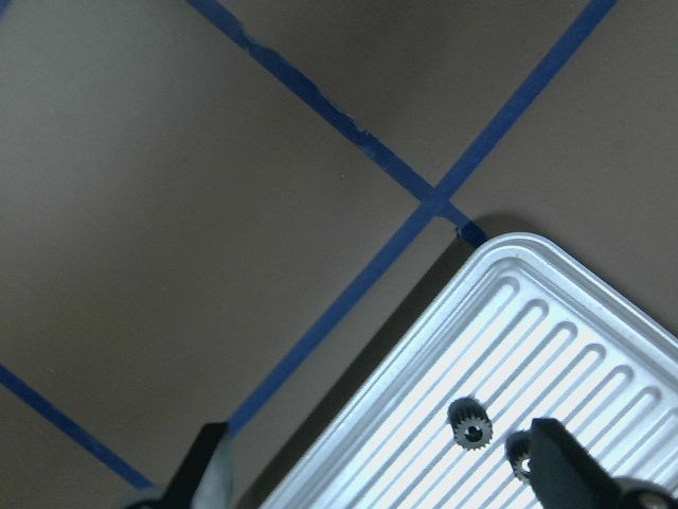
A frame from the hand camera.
Query: The spot at pixel (359, 423) and the spot at pixel (537, 422): which is further from the camera?
Result: The spot at pixel (359, 423).
Query: What is the true 3D distance from the spot at pixel (196, 83) to the spot at pixel (50, 72)?
Result: 79 millimeters.
Query: Would the spot at pixel (50, 72) be more than 140 millimeters from the camera in this shot? Reply YES or NO.
Result: YES.
Query: Work out how far the spot at pixel (644, 192) is from the camera's viewpoint.
Result: 251 millimeters.
